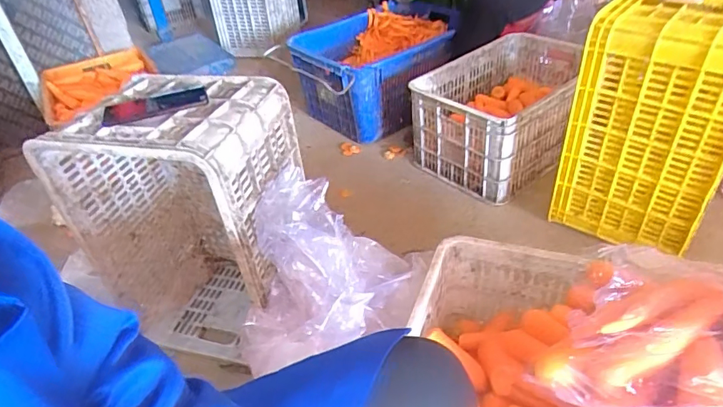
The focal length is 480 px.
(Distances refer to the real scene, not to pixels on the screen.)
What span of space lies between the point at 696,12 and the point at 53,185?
47.74 inches

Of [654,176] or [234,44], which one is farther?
[234,44]

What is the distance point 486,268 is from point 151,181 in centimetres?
71.4

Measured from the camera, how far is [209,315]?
1.073 meters

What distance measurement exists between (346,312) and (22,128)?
1710 millimetres

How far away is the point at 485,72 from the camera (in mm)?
1495

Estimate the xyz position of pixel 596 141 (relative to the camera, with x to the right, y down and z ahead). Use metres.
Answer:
(0.512, -0.134, 1.038)

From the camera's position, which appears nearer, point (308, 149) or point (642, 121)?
point (642, 121)

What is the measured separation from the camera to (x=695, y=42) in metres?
0.834

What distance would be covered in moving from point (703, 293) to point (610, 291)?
104mm

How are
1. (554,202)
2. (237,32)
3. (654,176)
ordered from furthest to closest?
(237,32)
(554,202)
(654,176)

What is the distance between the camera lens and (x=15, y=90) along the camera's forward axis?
1.771 metres

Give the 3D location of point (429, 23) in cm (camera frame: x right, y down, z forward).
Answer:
(24.6, -64.6, 171.3)

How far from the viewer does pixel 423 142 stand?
1.411 m

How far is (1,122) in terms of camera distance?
5.806ft

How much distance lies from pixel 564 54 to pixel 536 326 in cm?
109.6

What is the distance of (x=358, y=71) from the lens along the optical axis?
1.452m

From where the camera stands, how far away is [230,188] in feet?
2.376

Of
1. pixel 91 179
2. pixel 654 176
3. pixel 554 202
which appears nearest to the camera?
pixel 91 179

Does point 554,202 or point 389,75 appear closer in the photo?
point 554,202

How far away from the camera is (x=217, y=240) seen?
117.9 cm

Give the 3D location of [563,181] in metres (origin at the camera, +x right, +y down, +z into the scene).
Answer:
(0.483, -0.052, 1.140)

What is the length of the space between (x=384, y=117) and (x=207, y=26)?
1452 millimetres
